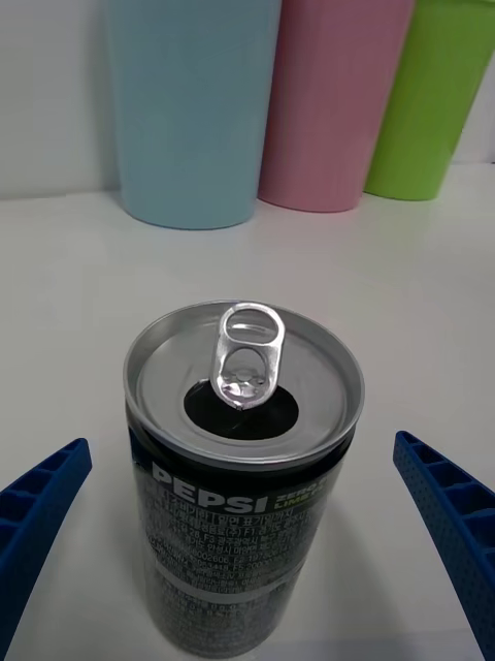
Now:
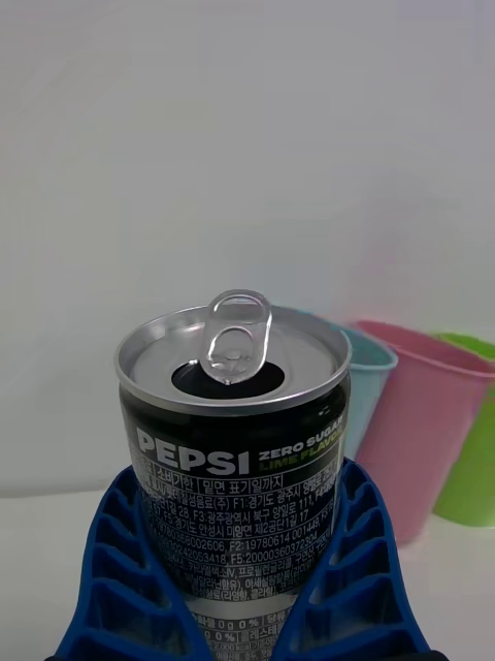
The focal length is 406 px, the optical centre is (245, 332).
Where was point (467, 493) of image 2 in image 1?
[406, 165]
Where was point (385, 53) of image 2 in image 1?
out of view
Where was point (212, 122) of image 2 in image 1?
out of view
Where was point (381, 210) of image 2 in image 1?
out of view
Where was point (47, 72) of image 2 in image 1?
out of view
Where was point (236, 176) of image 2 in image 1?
out of view
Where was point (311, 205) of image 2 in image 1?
out of view
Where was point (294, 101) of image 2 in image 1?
out of view
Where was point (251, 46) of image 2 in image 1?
out of view
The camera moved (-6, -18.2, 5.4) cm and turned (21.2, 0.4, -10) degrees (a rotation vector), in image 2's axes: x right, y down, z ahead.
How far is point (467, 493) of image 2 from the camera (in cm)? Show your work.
In image 1: (406, 165)
Lens distortion: small
Corrected for the turn = (406, 165) rotated by (-21.2, -0.4, 10) degrees = (405, 351)
Shift in y = 351 - 493 = -142 px
Pixels from centre = 351 - 332 = 19 px
Depth = (focal length × move down - pixels from centre × move ahead) / shift = (406 × (-18.2) - 19 × 5.4) / (-142) = (-7389.2 - 102.6) / (-142) = -7491.8 / (-142) = 52.8 cm
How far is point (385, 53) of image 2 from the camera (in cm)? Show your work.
In image 1: out of view, so can't triangulate
Estimated depth ≈ 41.0 cm
